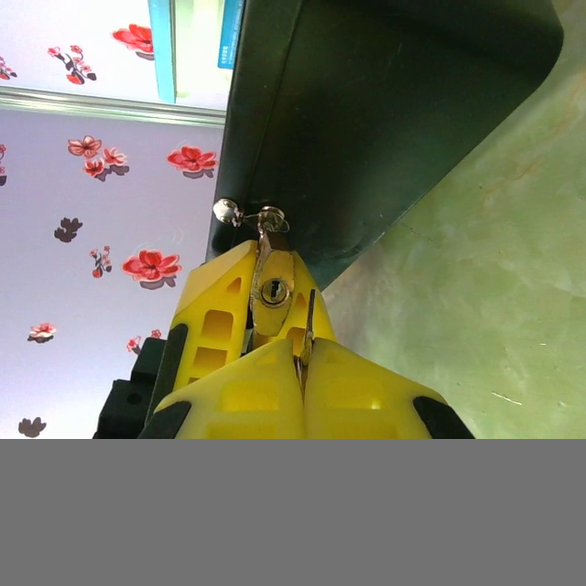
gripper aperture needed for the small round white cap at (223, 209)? 1.6 cm
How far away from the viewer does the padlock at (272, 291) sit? 11.6 cm
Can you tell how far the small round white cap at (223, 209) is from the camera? 17.2 cm
